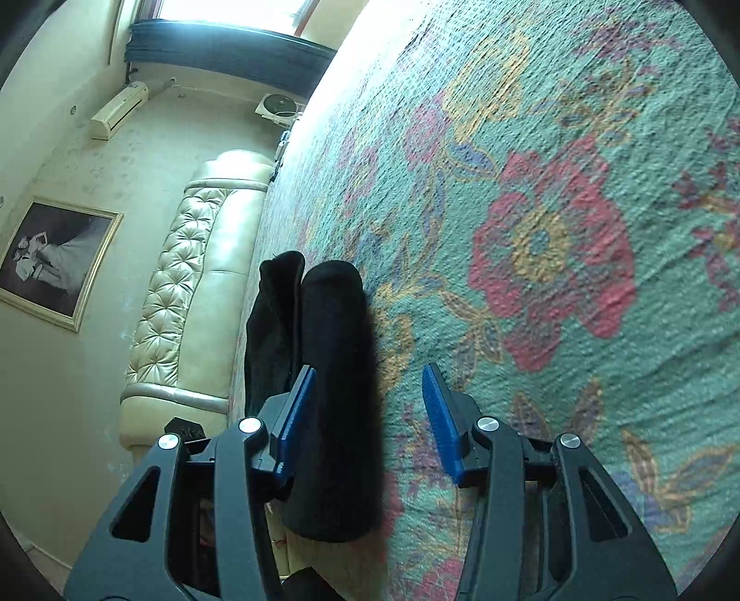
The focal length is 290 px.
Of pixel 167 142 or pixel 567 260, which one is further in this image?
pixel 167 142

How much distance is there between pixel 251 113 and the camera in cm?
205.7

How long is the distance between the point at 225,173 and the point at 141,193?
28.09 inches

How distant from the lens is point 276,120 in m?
1.95

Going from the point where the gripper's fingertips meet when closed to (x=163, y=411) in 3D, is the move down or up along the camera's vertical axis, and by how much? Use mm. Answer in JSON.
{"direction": "down", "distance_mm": 450}

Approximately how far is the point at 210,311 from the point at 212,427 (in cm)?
53.6

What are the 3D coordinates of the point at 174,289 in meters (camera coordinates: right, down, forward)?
(-0.992, -0.050, 1.183)

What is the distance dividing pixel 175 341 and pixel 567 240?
1431mm

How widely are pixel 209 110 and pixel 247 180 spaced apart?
1.37 meters

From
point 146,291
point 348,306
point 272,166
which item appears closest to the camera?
point 348,306

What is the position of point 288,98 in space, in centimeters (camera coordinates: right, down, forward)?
(-75.1, -182.8, 202.0)

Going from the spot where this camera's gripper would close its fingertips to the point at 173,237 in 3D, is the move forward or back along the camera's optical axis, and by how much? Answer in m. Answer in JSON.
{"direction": "forward", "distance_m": 1.151}

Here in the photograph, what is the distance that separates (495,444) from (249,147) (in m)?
2.45

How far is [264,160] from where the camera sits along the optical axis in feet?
5.33

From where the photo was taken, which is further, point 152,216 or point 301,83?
point 301,83

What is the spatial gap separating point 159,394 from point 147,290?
0.58m

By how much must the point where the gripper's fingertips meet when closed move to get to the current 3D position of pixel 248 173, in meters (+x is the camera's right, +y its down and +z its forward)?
(-0.756, -0.813, 1.379)

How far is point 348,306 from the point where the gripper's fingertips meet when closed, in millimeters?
53

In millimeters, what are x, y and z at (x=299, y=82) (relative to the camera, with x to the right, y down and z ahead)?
(-659, -2005, 2000)

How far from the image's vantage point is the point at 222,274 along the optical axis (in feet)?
4.14

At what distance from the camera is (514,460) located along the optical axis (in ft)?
0.19

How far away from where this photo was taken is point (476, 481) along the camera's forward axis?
64 millimetres

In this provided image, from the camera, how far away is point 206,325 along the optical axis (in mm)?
1158

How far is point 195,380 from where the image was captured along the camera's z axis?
105.5 centimetres

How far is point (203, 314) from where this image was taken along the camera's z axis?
117.2 cm

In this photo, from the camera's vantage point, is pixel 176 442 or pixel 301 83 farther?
pixel 301 83

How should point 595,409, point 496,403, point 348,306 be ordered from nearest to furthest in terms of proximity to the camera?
point 595,409
point 496,403
point 348,306
